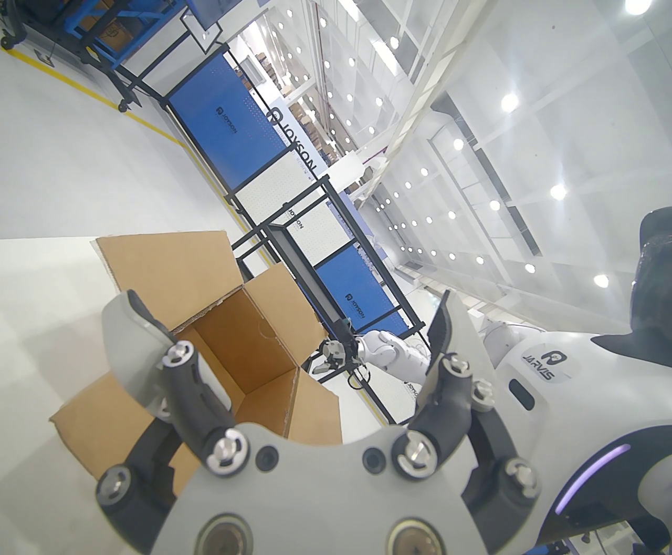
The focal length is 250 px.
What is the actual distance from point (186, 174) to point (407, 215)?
17.902ft

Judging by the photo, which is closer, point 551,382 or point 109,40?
point 551,382

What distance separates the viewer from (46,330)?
0.31 meters

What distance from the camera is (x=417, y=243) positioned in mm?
6722

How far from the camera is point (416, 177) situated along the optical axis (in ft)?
20.41

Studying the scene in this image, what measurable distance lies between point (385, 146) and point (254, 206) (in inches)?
160.04

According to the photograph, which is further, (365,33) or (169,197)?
(365,33)

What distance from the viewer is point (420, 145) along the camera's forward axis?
5.71 m

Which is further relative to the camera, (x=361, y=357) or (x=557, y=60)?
(x=557, y=60)

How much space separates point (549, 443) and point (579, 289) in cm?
631.3

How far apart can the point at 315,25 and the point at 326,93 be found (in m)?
1.46

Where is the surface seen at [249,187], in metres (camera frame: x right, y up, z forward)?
(-0.908, 1.183, 3.146)

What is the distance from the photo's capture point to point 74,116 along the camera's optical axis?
4.941ft

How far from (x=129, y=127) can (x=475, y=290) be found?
756.0 centimetres

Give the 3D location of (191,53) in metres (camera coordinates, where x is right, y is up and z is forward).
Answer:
(-1.510, 2.661, 2.748)

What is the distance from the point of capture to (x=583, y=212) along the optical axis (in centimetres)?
382.9

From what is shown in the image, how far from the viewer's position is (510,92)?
3752 mm

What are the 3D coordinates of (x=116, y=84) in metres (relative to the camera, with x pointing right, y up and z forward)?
(-1.844, 1.781, 2.081)

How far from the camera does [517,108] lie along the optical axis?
3.80 m

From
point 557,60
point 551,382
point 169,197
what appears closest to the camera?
point 551,382

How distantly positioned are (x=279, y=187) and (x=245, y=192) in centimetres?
43.3

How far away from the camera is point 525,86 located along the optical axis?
354.4 centimetres

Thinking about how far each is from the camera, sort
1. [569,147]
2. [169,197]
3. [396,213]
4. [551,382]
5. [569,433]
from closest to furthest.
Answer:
[569,433]
[551,382]
[169,197]
[569,147]
[396,213]
